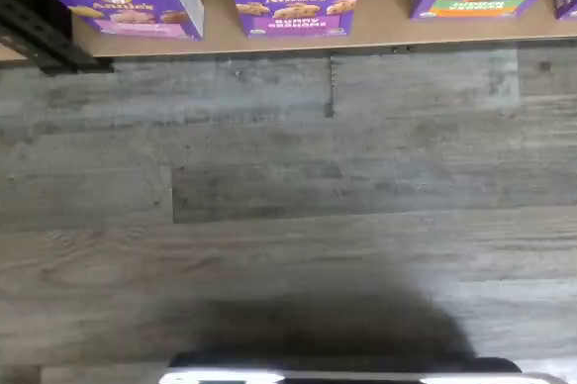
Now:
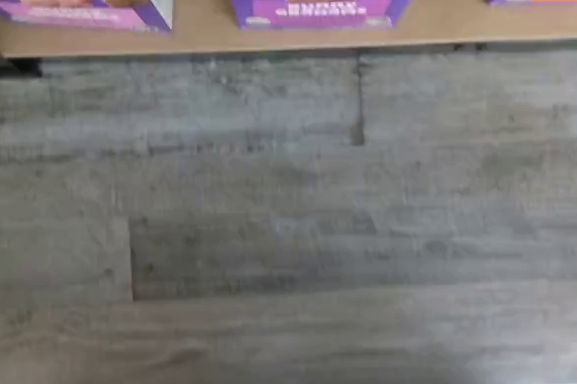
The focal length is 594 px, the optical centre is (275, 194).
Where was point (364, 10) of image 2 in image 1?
[324, 23]
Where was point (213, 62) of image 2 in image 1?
[230, 61]
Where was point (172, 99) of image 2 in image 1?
[202, 86]
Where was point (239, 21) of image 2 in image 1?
[246, 32]
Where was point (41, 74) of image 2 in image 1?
[113, 70]
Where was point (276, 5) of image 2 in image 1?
[268, 21]
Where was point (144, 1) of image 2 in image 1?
[187, 19]
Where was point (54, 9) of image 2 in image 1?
[130, 24]
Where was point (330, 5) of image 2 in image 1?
[301, 20]
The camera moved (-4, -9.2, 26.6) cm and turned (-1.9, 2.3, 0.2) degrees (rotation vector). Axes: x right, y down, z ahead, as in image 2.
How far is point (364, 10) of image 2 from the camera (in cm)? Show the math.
Same point in image 1: (324, 23)
Lens distortion: small
With the camera's turn undone = (324, 23) rotated by (1.9, -2.3, -0.2) degrees = (300, 2)
Disparity in x = 300 - 364 = -64 px
Pixels from centre = 300 - 275 = 25 px
Depth = (focal length · move right - pixels from centre · move ahead) / disparity = (594 · (-4) - 25 · 26.6) / (-64) = (-2376 - 665) / (-64) = -3041 / (-64) = 47.5 cm
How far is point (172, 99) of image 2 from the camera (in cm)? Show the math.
Same point in image 1: (202, 86)
Lens distortion: small
With the camera's turn undone = (202, 86) rotated by (1.9, -2.3, -0.2) degrees = (177, 65)
Disparity in y = 65 - 99 = -34 px
Pixels from centre = 65 - 194 = -129 px
Depth = (focal length · move down - pixels from centre · move ahead) / disparity = (594 · (-9.2) - (-129) · 26.6) / (-34) = (-5464.8 - (-3431.4)) / (-34) = -2033.4 / (-34) = 59.8 cm
